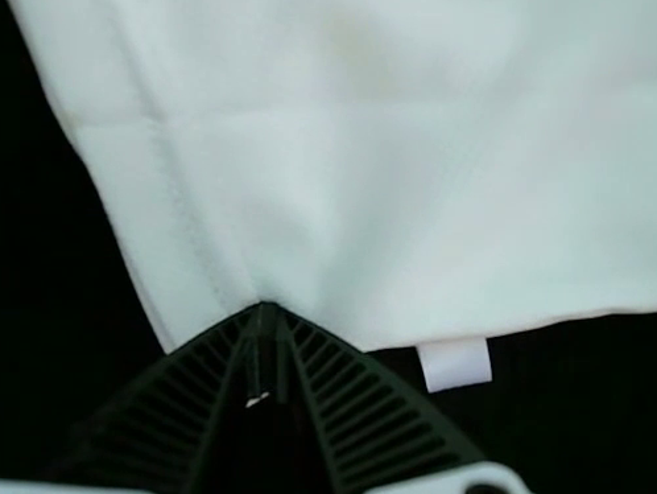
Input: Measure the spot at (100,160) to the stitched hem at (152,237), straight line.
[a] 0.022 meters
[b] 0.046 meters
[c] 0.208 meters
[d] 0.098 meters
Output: a
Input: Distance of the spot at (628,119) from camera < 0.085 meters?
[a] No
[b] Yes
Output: a
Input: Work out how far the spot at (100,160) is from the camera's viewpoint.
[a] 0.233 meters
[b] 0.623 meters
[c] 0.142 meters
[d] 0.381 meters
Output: c
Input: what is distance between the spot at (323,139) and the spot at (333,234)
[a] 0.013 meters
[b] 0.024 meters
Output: b
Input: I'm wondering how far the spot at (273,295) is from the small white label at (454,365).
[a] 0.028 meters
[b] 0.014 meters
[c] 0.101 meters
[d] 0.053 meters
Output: d
